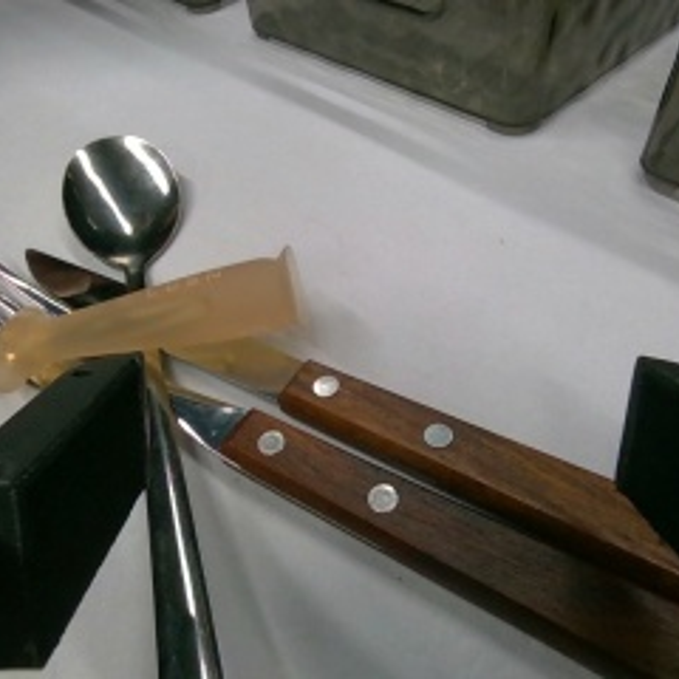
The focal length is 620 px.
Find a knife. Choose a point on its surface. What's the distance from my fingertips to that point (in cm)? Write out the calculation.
Where the fingertips would meet: at (370, 375), depth: about 11.2 cm
Knife: at (623, 629), depth: about 9.9 cm
Ahead = object depth - fingertip depth = 9.9 - 11.2 = -1.3 cm
Right of the fingertips: about 4.0 cm
Down from the fingertips: about 4.0 cm
Distance = sqrt(ahead^2 + right^2 + down^2) = sqrt((-1.3)^2 + 4.0^2 + 4.0^2) = 5.8 cm
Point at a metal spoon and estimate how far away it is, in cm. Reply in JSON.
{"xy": [120, 176], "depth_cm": 19.6}
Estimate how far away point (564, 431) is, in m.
0.13
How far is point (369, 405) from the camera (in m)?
0.13
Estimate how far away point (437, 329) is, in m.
0.16
